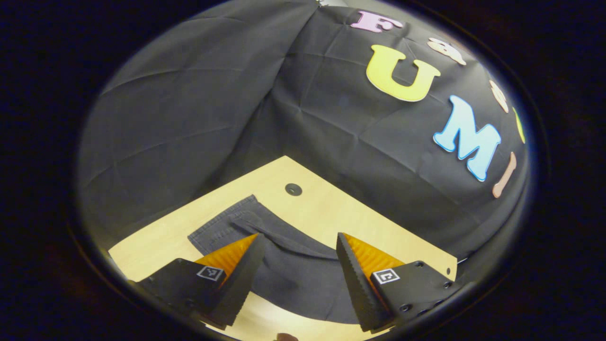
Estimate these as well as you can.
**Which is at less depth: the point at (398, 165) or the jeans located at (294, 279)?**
the jeans located at (294, 279)

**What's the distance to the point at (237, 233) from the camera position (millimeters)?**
about 306 mm

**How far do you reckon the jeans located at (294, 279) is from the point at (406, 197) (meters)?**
about 0.64 m

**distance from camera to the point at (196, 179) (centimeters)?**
about 92 cm

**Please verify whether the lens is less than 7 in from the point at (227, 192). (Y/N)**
N

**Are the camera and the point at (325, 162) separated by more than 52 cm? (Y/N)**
Y

